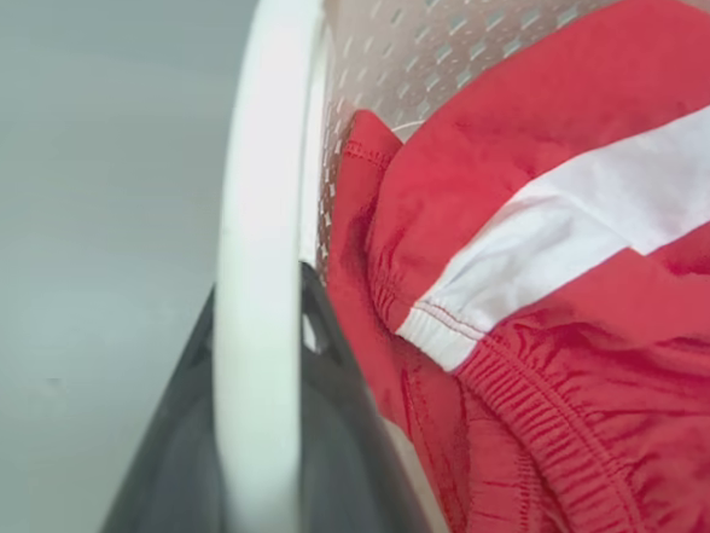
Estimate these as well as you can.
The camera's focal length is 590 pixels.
Please compute the straight-line distance between the surface at (215, 129) and the surface at (213, 12). Use a full sentence. -> The surface at (215, 129) and the surface at (213, 12) are 74 mm apart.
Give the 3D distance separating the surface at (81, 126) and the surface at (126, 221). Reply in plain English. -> Straight-line distance, the surface at (81, 126) to the surface at (126, 221): 64 mm.
How far do you reckon the surface at (198, 65) is from the surface at (524, 469)? Use a full sentence. -> Between the surface at (198, 65) and the surface at (524, 469), the distance is 282 mm.
